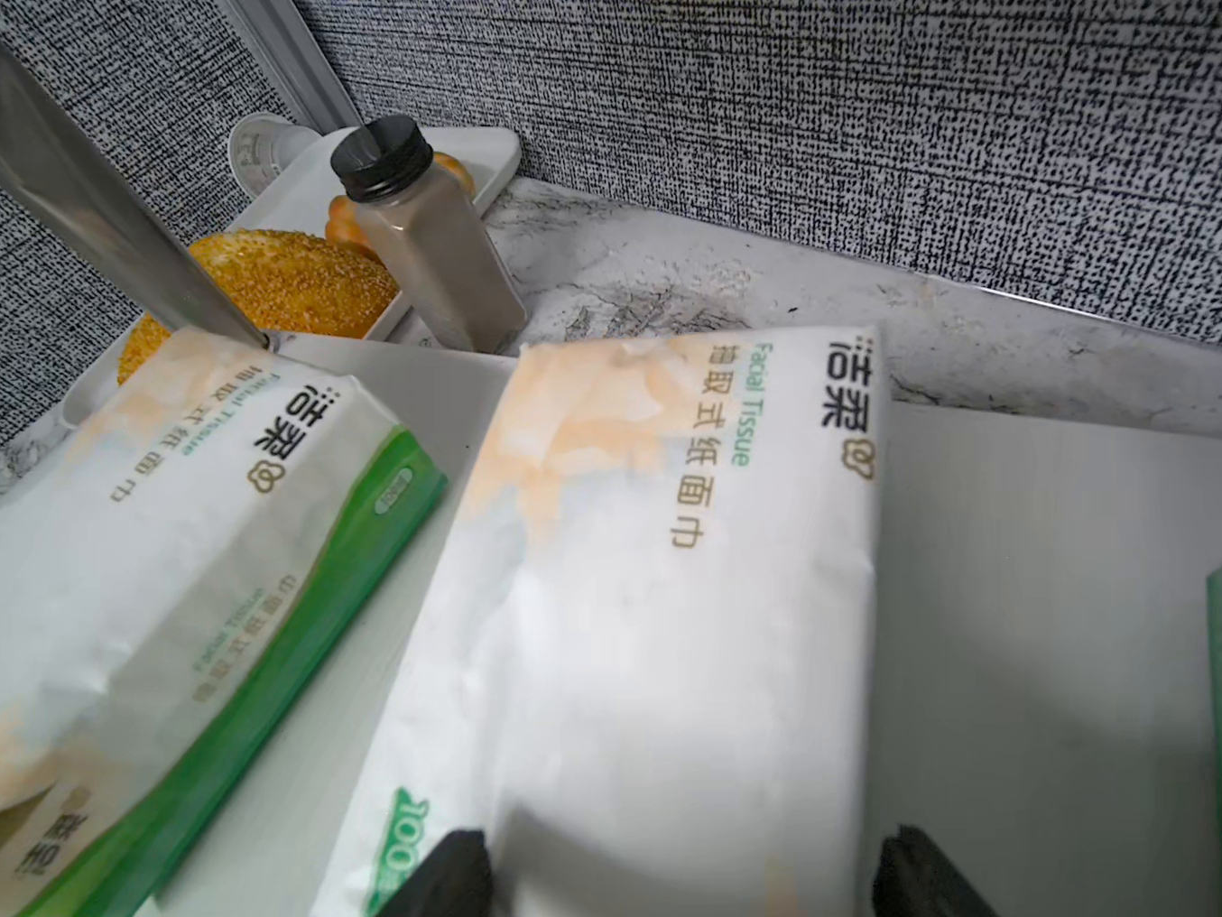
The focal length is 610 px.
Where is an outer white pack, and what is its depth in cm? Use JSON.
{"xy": [625, 716], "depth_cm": 9.0}
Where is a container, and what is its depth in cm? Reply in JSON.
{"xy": [421, 223], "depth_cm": 28.0}
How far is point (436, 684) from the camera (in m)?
0.103
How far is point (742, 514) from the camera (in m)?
0.104
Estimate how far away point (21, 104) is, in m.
0.198
